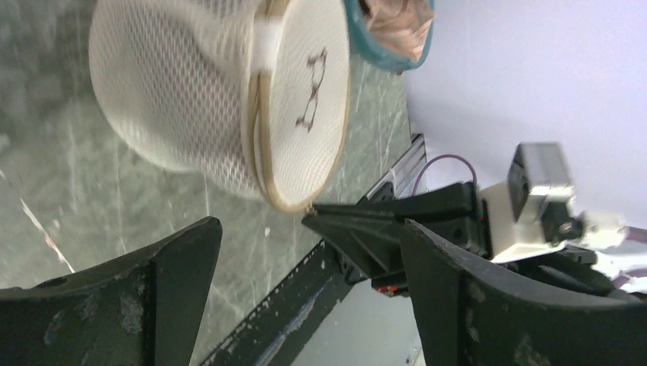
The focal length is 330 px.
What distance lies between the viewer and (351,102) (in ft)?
1.651

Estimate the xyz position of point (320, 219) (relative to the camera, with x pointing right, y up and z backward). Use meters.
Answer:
(-0.002, -0.026, -0.250)

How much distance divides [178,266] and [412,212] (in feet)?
0.575

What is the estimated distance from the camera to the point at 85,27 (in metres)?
0.227

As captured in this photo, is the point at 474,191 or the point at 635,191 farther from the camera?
the point at 635,191

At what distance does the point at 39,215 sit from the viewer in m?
0.217

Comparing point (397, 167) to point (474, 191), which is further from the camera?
point (397, 167)

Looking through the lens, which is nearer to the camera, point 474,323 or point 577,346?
point 577,346

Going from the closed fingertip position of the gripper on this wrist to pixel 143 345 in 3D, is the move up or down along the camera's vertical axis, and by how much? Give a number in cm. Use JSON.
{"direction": "down", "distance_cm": 2.5}

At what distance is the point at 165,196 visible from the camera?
285 millimetres

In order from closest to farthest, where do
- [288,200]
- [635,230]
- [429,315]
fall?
[429,315] → [288,200] → [635,230]

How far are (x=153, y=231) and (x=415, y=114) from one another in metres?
0.590

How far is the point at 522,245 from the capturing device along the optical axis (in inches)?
8.04

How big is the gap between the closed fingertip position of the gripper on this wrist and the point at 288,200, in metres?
0.073

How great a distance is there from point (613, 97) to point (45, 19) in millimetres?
700

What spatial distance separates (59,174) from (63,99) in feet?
0.167

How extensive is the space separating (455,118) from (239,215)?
1.671ft

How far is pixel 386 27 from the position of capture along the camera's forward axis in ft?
1.434

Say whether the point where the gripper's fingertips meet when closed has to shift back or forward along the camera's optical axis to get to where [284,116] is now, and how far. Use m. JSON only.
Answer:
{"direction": "forward", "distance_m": 0.044}

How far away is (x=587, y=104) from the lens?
0.532 m

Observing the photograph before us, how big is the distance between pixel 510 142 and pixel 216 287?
585mm

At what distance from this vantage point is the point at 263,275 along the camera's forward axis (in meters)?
0.390

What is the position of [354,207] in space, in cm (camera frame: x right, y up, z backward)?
(2.4, -1.7, -25.3)

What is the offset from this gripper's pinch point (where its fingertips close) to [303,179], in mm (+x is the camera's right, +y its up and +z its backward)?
(-8, 21, -88)

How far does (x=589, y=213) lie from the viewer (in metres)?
0.186

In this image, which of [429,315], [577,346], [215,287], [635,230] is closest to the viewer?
[577,346]

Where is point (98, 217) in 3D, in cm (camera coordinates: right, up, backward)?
(-16.9, -2.4, -24.5)
